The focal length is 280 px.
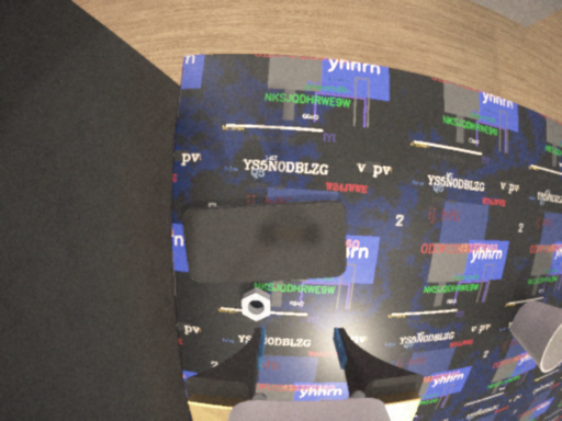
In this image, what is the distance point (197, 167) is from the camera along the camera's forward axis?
0.807 feet

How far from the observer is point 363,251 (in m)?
0.255

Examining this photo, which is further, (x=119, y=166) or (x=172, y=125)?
(x=172, y=125)

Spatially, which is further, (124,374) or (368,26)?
(368,26)

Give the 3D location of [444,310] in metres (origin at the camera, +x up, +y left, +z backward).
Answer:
(-0.112, -0.182, -0.264)

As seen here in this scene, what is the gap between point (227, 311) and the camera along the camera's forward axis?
26.4cm

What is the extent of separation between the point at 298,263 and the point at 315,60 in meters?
0.187

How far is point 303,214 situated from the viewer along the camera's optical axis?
243mm

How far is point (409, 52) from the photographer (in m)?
1.028

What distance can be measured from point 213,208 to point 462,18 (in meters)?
1.587

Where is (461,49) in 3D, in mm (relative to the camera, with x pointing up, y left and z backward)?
(786, -882, -1015)

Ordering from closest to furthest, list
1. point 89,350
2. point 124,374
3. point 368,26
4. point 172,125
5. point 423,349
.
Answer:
point 89,350
point 124,374
point 423,349
point 172,125
point 368,26

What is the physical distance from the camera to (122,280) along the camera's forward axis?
250 millimetres

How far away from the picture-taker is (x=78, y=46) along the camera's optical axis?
14.5 cm

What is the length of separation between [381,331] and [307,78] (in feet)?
0.866

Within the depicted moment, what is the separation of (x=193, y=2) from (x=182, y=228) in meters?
1.270

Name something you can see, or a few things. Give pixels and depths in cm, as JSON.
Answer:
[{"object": "phone", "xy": [266, 241], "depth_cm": 24.6}, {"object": "cup", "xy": [539, 332], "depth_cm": 21.0}, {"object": "nut", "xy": [253, 310], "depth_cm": 25.6}]

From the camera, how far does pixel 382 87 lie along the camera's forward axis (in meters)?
0.234
